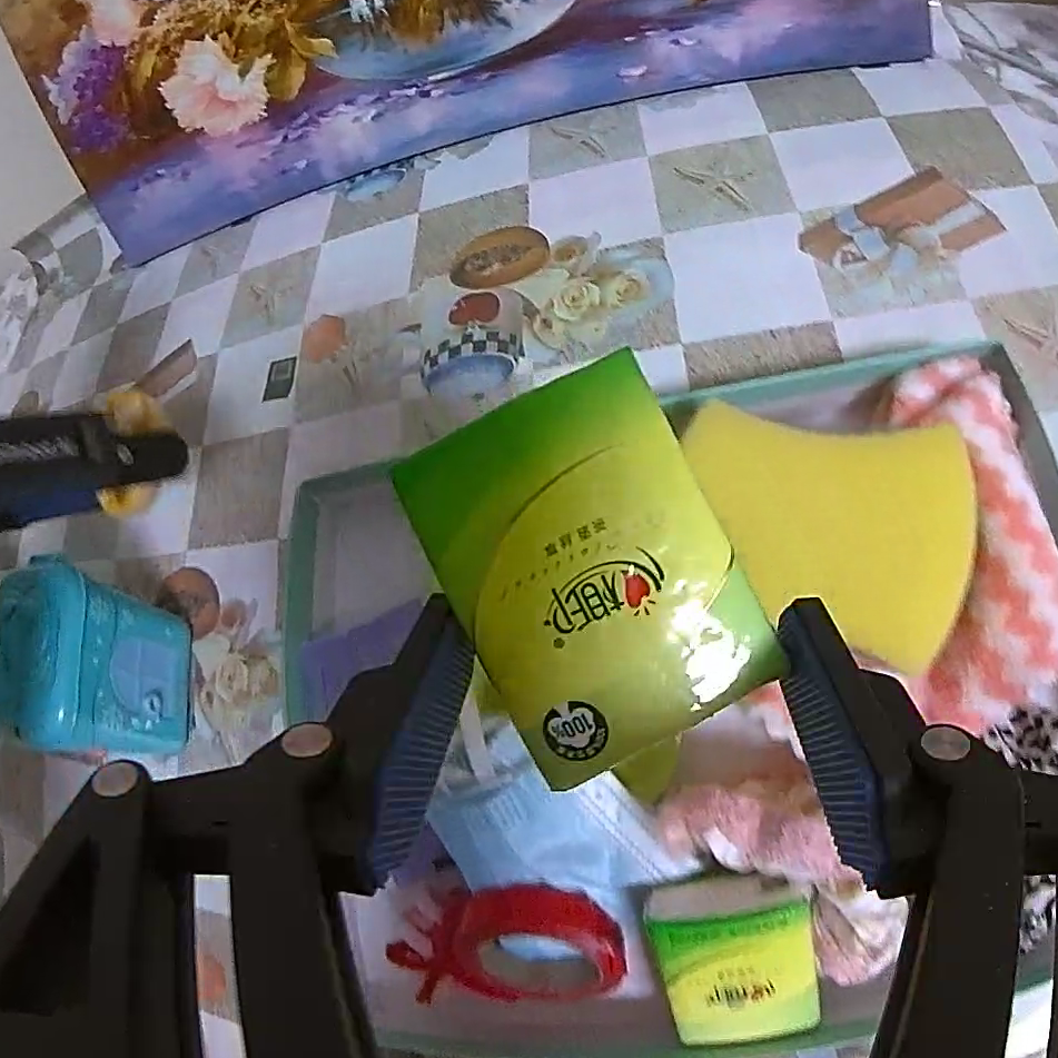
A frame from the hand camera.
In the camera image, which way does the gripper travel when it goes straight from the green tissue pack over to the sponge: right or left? Right
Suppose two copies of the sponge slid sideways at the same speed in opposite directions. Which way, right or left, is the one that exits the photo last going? Left
